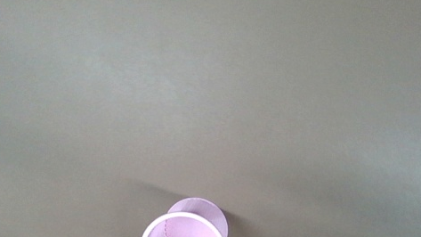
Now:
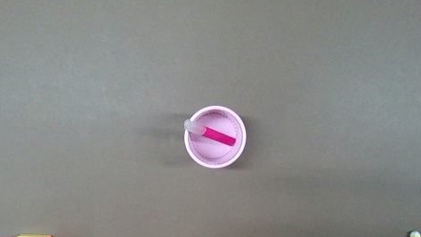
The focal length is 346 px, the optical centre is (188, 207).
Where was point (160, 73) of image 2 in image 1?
[149, 129]
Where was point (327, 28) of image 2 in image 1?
[394, 139]
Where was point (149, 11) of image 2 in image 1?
[157, 43]
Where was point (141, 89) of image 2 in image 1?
[119, 142]
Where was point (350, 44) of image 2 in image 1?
[420, 170]
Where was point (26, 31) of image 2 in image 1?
out of view
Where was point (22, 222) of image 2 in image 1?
out of view
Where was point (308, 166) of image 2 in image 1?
out of view
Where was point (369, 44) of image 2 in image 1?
out of view
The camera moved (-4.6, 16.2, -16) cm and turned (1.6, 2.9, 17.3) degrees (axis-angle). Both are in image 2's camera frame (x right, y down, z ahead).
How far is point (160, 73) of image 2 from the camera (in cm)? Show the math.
Match in image 1: (149, 129)
Lens distortion: small
Without the rotation = (149, 129) rotated by (-1.6, -2.9, -17.3) degrees = (112, 156)
Shift in y = 156 − 73 = 83 px
Pixels from centre = 156 − 207 = -51 px
Depth = (focal length × move down − pixels from centre × move ahead) / shift = (346 × 16.2 − (-51) × (-16)) / 83 = (5605.2 − 816) / 83 = 4789.2 / 83 = 57.7 cm
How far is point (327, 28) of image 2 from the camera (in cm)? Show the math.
Match in image 1: (394, 139)
Lens distortion: small
Without the rotation = (394, 139) rotated by (-1.6, -2.9, -17.3) degrees = (343, 97)
Shift in y = 97 − 28 = 69 px
Pixels from centre = 97 − 207 = -110 px
Depth = (focal length × move down − pixels from centre × move ahead) / shift = (346 × 16.2 − (-110) × (-16)) / 69 = (5605.2 − 1760) / 69 = 3845.2 / 69 = 55.7 cm
